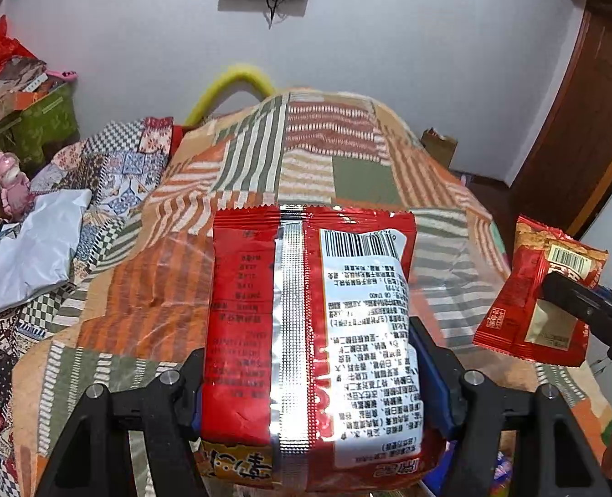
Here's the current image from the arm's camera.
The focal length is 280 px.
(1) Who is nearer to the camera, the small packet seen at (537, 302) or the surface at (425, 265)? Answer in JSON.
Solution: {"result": "small packet seen at (537, 302)"}
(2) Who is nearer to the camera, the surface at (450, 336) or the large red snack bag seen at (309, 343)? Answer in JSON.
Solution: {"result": "large red snack bag seen at (309, 343)"}
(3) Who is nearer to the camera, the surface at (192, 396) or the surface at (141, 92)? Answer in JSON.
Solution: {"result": "surface at (192, 396)"}
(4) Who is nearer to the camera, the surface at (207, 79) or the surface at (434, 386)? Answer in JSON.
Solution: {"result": "surface at (434, 386)"}
